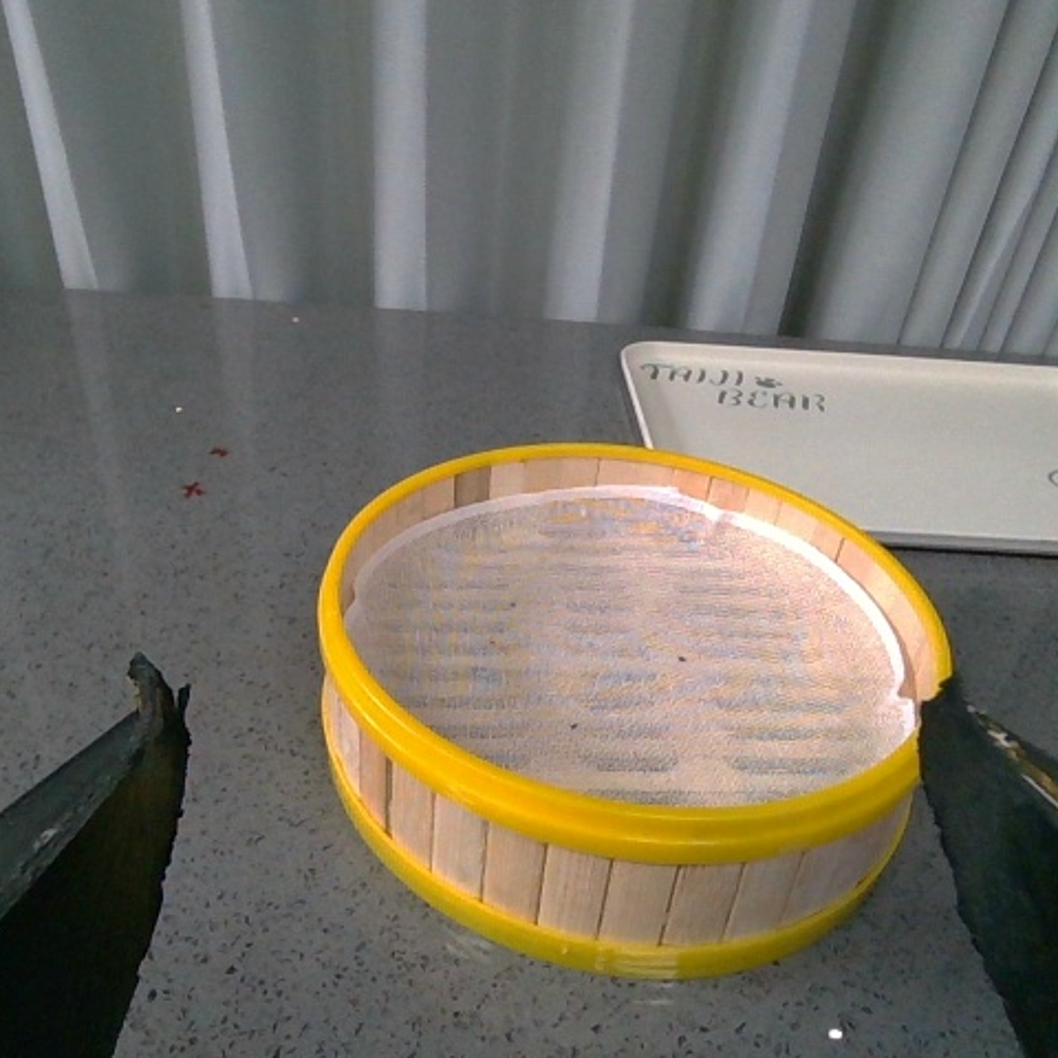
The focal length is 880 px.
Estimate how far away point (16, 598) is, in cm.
39.6
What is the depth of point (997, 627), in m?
0.417
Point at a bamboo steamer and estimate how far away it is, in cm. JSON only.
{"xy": [583, 880], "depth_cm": 23.5}
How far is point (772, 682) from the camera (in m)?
0.331
